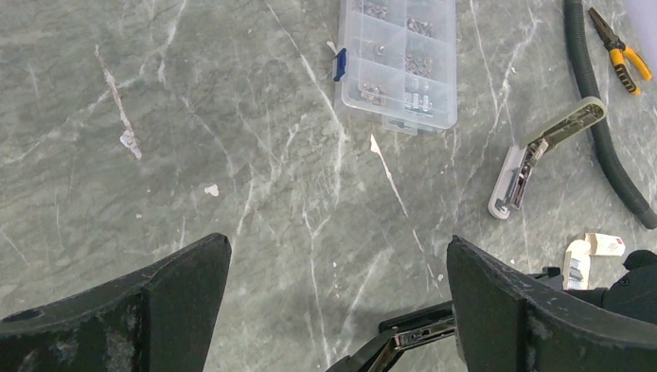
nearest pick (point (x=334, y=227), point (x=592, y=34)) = point (x=334, y=227)
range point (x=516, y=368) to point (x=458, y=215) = 40.9 centimetres
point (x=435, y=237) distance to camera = 45.8 centimetres
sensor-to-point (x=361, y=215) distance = 42.8 centimetres
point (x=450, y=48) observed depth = 46.7 centimetres
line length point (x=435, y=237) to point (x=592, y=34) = 47.8 centimetres
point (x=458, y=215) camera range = 47.5 centimetres
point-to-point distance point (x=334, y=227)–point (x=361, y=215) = 3.3 centimetres
